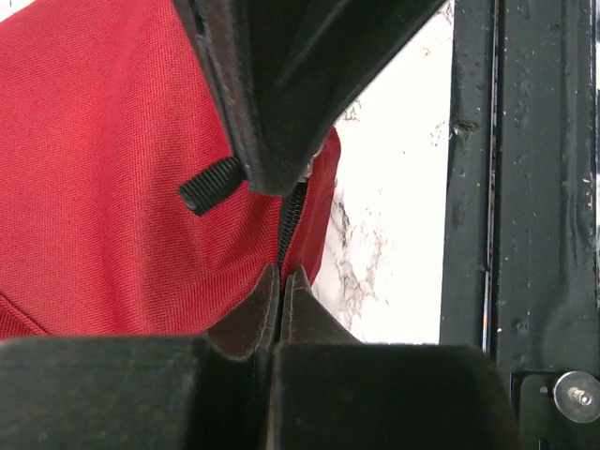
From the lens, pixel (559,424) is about 22.4 cm away.
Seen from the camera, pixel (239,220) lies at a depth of 14.8 cm.
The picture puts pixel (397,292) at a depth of 24.3 cm.
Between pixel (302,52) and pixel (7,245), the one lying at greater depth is pixel (7,245).
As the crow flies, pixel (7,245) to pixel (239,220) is 11.5 cm.
